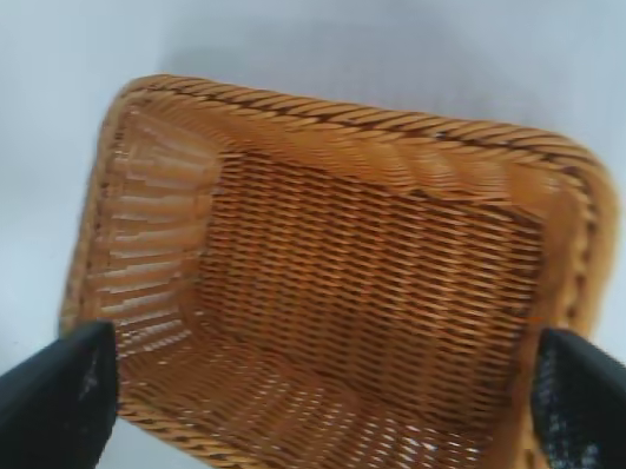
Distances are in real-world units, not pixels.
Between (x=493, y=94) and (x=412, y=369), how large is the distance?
0.519 feet

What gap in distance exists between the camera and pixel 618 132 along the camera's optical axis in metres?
0.297

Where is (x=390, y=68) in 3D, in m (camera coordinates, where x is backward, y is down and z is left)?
(-0.356, -0.099, -0.046)

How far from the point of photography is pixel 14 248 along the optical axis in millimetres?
510

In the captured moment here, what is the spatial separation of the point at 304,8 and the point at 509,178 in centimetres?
19.7

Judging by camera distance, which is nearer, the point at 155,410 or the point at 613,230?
the point at 613,230

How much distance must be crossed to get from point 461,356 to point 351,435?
0.072 meters

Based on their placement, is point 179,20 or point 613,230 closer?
point 613,230

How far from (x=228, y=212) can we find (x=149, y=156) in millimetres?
63

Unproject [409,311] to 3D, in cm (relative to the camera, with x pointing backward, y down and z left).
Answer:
(-34.2, 4.4, -5.5)

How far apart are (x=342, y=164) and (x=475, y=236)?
0.083 m

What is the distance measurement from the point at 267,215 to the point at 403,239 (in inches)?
3.71

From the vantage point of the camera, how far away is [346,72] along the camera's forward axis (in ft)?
1.213

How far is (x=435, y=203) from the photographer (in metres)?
0.334

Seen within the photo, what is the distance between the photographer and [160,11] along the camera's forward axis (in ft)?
1.461

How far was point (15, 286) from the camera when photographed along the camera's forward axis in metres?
0.507

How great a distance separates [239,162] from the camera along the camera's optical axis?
39.8 cm

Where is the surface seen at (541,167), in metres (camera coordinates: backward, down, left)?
(-0.228, -0.025, -0.087)

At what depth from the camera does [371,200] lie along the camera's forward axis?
0.352 meters

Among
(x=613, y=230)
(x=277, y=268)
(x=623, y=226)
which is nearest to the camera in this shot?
(x=613, y=230)

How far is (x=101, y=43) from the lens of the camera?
1.550ft

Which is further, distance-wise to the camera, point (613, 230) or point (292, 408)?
point (292, 408)

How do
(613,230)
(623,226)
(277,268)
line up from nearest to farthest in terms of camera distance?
(613,230)
(623,226)
(277,268)
